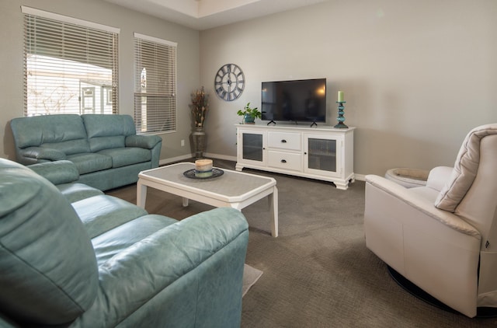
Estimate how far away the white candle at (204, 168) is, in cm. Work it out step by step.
Edge pixels: (203, 158), (203, 177)
Physical size ≈ 15.6 cm
Size in pixels = 177 − 158 = 19 px
Focal length ≈ 290 px
Distance = focal length × physical size / size in pixels = 290 × 15.6 / 19 = 238.1 cm
